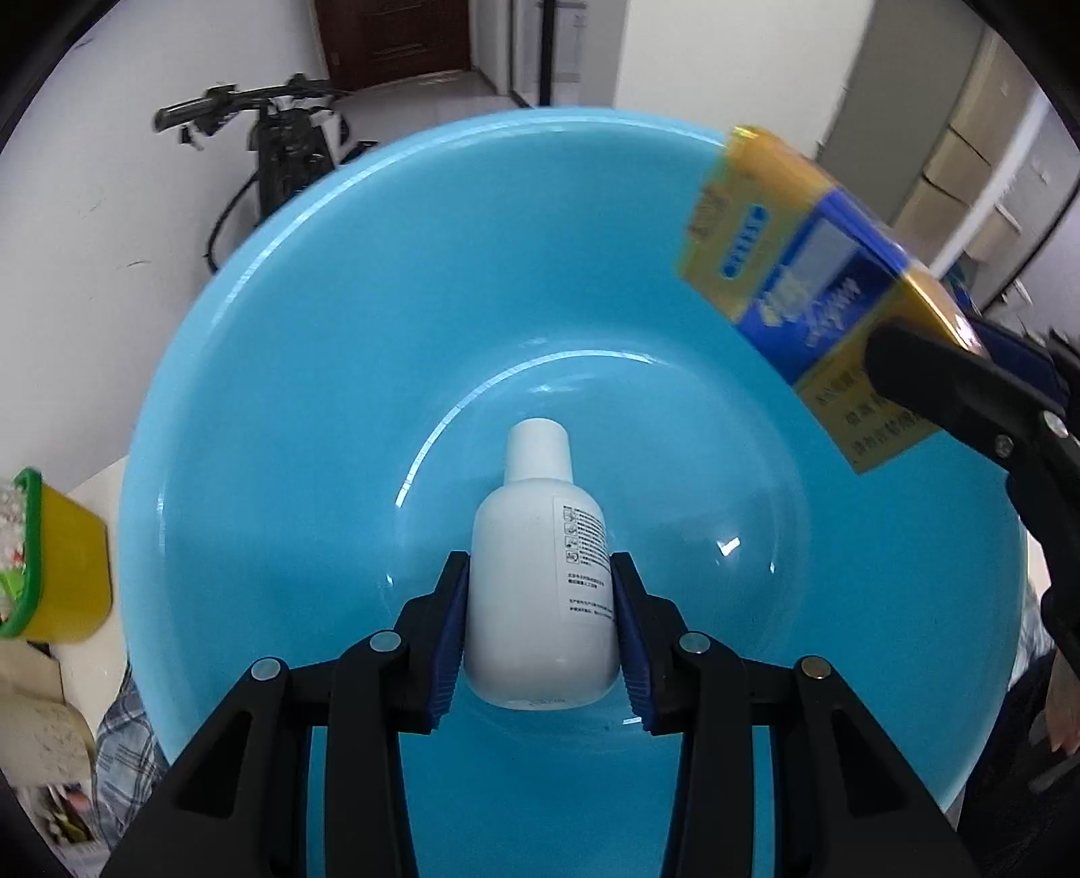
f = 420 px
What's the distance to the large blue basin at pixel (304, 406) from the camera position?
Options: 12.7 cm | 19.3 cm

12.7 cm

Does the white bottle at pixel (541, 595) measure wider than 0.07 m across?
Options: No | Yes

No

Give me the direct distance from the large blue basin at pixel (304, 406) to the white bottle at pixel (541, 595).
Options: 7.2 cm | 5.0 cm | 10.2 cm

10.2 cm

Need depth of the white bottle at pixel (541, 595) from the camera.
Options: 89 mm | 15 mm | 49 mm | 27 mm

89 mm

